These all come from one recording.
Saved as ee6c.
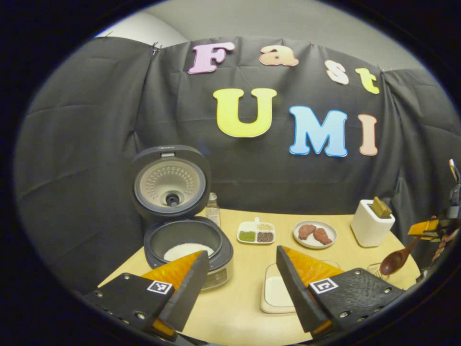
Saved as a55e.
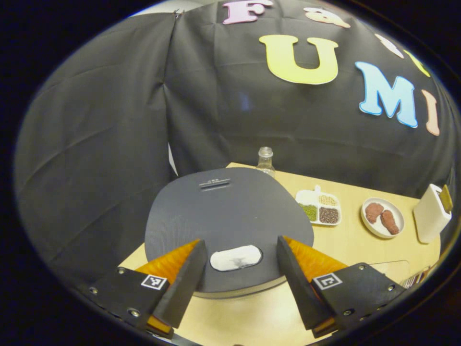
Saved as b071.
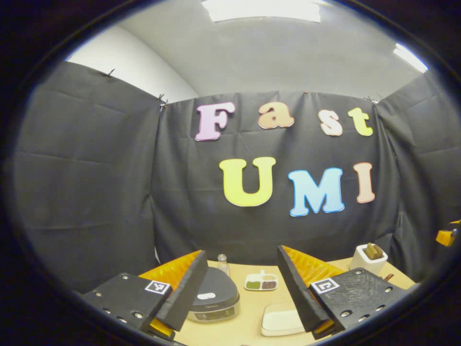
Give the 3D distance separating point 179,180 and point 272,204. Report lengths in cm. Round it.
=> 66cm.
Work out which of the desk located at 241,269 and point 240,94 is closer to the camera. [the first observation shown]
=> The desk located at 241,269.
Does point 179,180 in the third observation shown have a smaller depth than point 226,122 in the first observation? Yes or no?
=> No.
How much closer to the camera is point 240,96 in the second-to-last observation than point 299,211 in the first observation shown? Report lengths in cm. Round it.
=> 27cm.
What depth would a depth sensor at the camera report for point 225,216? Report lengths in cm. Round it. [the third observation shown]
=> 96cm.
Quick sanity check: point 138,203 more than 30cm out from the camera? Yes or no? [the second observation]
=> Yes.
